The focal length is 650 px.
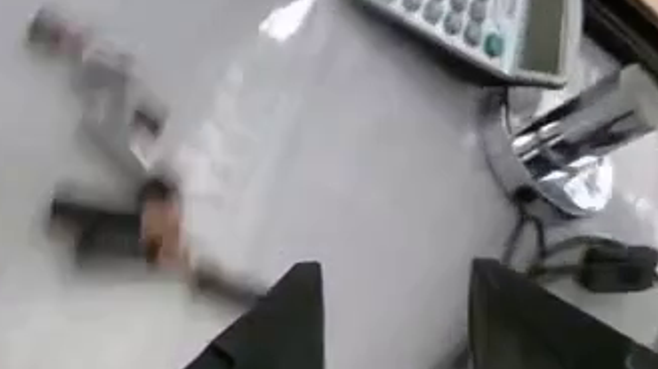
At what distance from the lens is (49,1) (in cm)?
27.3

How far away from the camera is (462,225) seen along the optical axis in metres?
0.351

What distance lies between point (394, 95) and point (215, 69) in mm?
105

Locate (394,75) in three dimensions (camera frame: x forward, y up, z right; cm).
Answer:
(36.9, 6.1, 3.7)

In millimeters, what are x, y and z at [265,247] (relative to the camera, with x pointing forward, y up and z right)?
(282, -27, -27)

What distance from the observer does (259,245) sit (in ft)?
0.922

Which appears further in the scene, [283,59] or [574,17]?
[574,17]

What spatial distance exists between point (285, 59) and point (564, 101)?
0.189m

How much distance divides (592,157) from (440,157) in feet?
0.330

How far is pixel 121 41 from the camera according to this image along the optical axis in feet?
0.931

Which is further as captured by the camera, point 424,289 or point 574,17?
point 574,17

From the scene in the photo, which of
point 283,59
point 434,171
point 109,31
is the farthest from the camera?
point 434,171

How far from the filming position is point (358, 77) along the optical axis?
13.89 inches

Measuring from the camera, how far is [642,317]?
402 mm

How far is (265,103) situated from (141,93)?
60 millimetres

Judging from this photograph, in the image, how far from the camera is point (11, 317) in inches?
8.64

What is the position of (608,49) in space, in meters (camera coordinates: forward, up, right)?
(0.512, 0.106, 0.220)

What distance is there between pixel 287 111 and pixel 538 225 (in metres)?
0.163

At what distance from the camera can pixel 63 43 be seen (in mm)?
269

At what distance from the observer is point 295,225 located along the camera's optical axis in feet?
0.967

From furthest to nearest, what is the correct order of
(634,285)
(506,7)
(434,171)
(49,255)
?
(506,7) → (634,285) → (434,171) → (49,255)

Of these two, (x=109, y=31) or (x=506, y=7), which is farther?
(x=506, y=7)

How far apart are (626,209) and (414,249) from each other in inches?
7.79
